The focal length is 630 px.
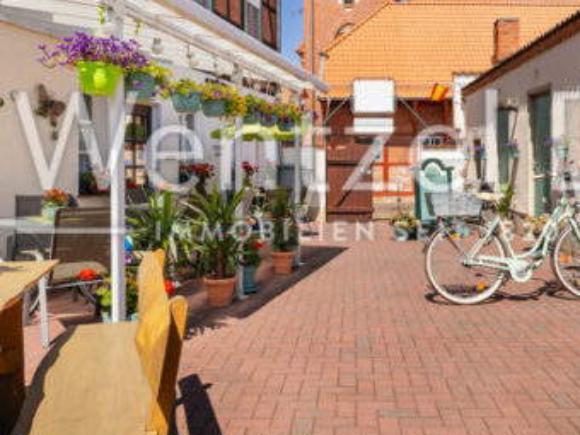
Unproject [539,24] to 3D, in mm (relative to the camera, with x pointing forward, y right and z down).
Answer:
(18521, 7953, -6110)

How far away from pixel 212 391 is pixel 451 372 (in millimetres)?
1400

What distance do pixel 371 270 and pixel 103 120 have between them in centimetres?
369

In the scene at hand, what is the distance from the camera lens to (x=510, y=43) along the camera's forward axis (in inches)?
487

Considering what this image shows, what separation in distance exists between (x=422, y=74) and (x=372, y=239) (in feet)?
23.2

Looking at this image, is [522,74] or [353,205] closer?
[522,74]

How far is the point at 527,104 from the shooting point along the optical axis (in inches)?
382

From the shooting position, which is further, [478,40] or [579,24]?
[478,40]

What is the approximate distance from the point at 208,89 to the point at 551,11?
17.7 m

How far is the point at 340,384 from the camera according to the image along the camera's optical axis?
365 centimetres

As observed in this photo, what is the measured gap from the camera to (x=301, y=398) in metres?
3.47

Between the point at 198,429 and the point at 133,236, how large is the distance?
2713mm

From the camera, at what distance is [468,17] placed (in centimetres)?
1761

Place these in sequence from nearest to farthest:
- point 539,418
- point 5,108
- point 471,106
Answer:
point 539,418
point 5,108
point 471,106

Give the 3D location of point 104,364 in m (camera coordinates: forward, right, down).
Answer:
(2.60, -0.70, 0.56)

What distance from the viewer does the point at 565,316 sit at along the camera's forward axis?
4.94m

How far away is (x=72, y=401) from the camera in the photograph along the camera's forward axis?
7.39 feet

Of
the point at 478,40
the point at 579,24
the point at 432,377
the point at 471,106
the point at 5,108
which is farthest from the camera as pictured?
the point at 478,40

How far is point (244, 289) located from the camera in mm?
6184

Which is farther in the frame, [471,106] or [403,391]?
[471,106]

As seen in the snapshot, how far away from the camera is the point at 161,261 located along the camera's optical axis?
118 inches

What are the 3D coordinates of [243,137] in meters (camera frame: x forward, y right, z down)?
(6.85, -0.46, -0.90)

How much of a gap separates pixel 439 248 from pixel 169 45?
4.29m
